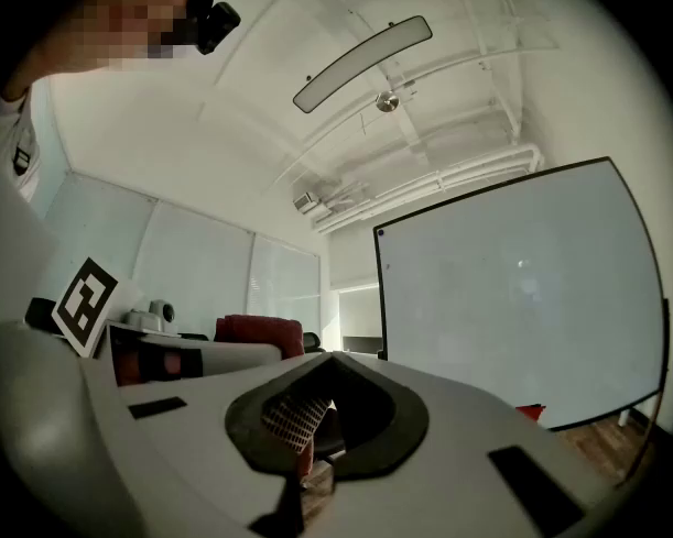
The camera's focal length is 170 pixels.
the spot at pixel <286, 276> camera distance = 2.29 metres
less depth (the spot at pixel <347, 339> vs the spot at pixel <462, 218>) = The spot at pixel <462, 218>
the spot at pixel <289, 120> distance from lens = 1.76 metres
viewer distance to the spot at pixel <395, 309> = 0.65 metres
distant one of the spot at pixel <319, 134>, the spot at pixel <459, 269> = The spot at pixel <319, 134>
